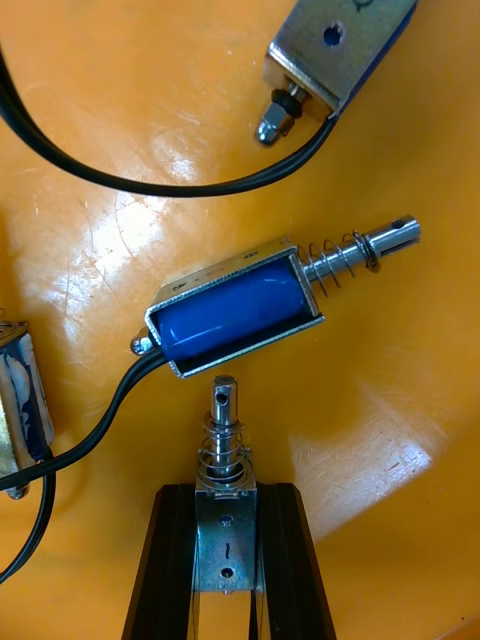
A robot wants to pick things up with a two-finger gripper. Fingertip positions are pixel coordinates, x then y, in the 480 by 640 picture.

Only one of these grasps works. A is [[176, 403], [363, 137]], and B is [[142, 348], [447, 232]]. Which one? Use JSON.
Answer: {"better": "B", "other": "blocked"}

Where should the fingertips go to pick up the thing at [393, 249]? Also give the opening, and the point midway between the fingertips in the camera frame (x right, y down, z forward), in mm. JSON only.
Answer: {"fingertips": [[244, 187], [314, 362]], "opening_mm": 39, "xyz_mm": [10, -6, 79]}

